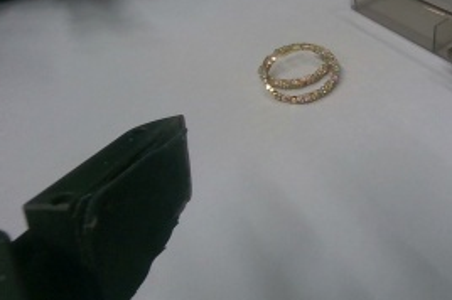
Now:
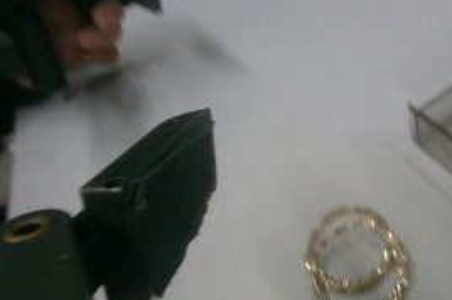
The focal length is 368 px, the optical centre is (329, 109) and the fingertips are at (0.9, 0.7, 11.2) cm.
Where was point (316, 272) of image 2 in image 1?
[267, 77]
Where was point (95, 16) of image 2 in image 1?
out of view
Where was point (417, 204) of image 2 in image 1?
[351, 41]
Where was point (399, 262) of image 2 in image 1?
[333, 70]
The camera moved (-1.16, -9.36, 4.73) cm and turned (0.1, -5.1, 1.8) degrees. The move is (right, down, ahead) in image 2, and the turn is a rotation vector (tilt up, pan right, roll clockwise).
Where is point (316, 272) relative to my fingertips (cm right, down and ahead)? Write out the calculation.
Match in image 1: (267, 77)
Lens distortion: small
Corrected for the turn = (267, 77) rotated by (-0.1, 5.1, -1.8) degrees = (299, 79)
Shift in y = 79 - 272 = -193 px
Pixels from centre = 79 - 109 = -30 px
Depth = (focal length * move down - pixels from centre * move ahead) / shift = (368 * (-9.36) - (-30) * 4.73) / (-193) = (-3444.48 - (-141.9)) / (-193) = -3302.58 / (-193) = 17.1 cm
Right of the camera = (x - centre x) * depth / focal length = (316 - 329) * 17.1 / 368 = -0.6 cm
Down from the camera = (y - centre y) * depth / focal length = (272 - 109) * 17.1 / 368 = 7.6 cm
From the fingertips = (right, down, depth) - fingertips = (-0.6, 7.6, 17.1) - (0.9, 0.7, 11.2) = (-1.5, 6.9, 5.9) cm
Would the fingertips close on that exact spot? no
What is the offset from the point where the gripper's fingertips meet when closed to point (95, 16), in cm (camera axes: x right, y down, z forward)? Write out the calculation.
Match in image 1: out of view, so can't triangulate
Depth by eye ~ 27.5 cm
Right of the camera ~ -17.7 cm
Down from the camera ~ -7.0 cm
From the fingertips = (right, down, depth) - fingertips = (-17.7, -7.0, 27.5) - (0.9, 0.7, 11.2) = (-18.6, -7.7, 16.3) cm
Would the fingertips close on that exact spot? no
